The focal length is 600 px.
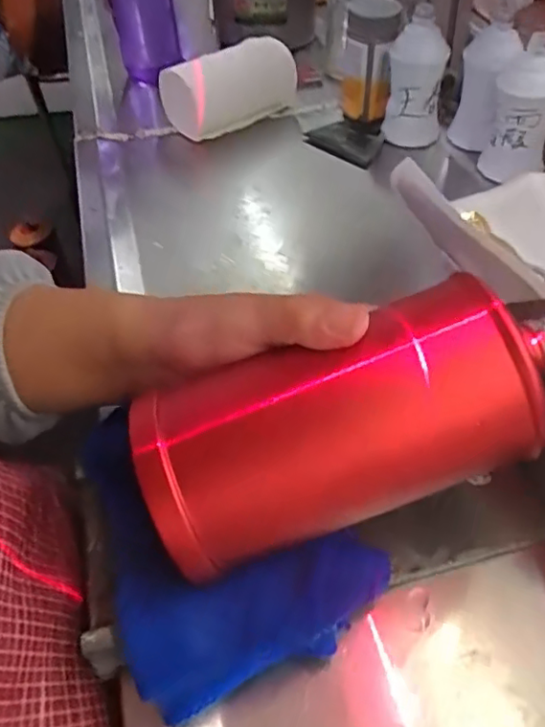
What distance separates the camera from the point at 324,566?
274 mm

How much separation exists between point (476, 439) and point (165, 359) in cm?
14.6

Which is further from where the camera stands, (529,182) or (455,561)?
(529,182)

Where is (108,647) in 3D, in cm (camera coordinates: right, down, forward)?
(-7.3, 12.7, 27.0)

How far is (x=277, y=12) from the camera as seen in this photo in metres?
0.75

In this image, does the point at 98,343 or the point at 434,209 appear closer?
the point at 98,343

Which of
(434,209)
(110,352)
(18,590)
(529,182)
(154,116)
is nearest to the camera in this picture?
(18,590)

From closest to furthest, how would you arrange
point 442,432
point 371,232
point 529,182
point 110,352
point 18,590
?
point 442,432 < point 18,590 < point 110,352 < point 529,182 < point 371,232

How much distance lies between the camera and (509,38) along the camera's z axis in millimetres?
515

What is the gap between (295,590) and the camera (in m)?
0.27

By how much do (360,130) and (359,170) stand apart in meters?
0.07

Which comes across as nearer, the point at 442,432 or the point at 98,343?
the point at 442,432

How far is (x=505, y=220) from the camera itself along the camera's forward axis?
0.43 meters

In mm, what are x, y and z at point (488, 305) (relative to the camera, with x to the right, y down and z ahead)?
(87, -23, 238)

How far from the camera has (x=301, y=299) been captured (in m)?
0.25

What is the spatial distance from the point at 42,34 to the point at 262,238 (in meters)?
1.28

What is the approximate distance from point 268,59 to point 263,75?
0.02 metres

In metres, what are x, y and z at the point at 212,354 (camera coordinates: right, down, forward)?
(-0.027, -0.004, 0.272)

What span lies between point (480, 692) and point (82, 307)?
277 mm

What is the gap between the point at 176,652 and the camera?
10.17 inches

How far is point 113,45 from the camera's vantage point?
740 millimetres

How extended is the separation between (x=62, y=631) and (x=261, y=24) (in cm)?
72.1

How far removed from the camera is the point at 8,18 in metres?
1.61
